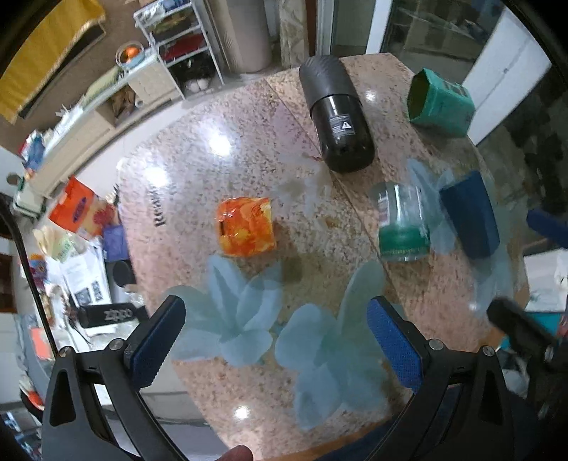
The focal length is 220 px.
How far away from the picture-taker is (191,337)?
25.4cm

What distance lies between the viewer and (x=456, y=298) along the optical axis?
231mm

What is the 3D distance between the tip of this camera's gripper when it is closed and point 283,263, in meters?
0.132

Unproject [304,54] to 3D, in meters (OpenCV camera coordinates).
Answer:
(0.163, -1.203, 1.068)

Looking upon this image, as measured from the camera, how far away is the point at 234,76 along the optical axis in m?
1.244

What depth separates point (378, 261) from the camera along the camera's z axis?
0.253 metres

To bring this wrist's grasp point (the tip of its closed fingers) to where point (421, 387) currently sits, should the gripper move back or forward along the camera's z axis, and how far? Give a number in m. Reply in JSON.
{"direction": "back", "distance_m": 0.085}

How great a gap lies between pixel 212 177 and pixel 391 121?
0.981ft

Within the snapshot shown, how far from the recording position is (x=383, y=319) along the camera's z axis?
0.299ft

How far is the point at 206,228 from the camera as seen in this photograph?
279mm

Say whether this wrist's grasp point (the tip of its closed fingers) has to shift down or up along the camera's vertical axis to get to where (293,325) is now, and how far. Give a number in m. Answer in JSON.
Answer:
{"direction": "down", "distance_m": 0.074}

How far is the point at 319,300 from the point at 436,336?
18.8cm

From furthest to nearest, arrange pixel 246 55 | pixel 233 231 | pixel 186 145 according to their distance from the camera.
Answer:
1. pixel 246 55
2. pixel 186 145
3. pixel 233 231

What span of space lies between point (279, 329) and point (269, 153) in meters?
0.235

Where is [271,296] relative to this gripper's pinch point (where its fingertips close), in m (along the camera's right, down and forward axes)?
(-0.009, 0.039, 0.126)

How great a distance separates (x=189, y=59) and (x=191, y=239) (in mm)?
1516

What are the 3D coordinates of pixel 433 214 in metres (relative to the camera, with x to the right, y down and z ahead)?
(0.222, -0.031, 0.257)

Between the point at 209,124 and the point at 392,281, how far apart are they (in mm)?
359

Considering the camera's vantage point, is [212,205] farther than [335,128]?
Yes

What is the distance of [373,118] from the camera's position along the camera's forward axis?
0.291m

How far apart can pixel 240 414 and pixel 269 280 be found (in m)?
0.207

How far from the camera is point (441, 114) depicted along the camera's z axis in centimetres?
21.6

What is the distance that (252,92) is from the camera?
31.9 cm

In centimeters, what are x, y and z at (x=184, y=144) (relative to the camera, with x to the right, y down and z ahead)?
(-15.4, -14.7, 30.9)

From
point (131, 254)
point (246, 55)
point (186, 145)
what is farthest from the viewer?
point (246, 55)

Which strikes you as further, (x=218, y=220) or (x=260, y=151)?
(x=260, y=151)
